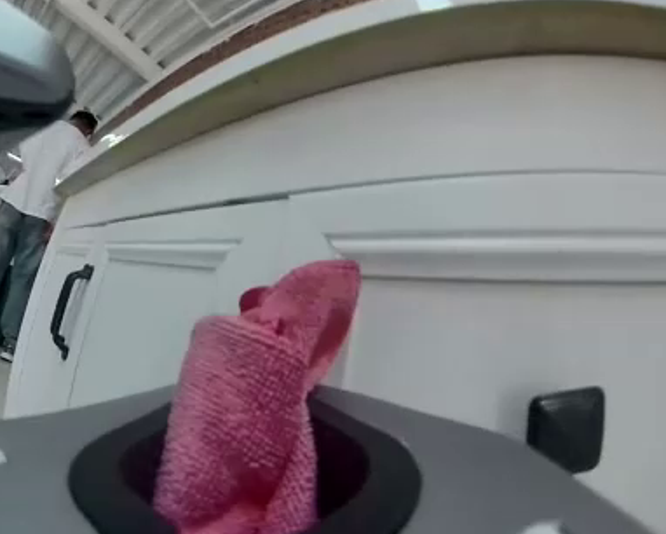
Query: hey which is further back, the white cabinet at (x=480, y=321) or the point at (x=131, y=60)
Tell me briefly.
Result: The point at (x=131, y=60) sits farther back.
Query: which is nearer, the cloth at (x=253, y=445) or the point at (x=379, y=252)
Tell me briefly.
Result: Going with the cloth at (x=253, y=445).
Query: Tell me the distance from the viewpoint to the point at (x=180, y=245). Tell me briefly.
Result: Approximately 18.6 cm.
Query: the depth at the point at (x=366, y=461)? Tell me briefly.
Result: Somewhere near 6.4 cm.
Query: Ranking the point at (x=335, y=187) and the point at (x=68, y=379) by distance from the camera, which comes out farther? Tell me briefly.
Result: The point at (x=68, y=379), by depth.
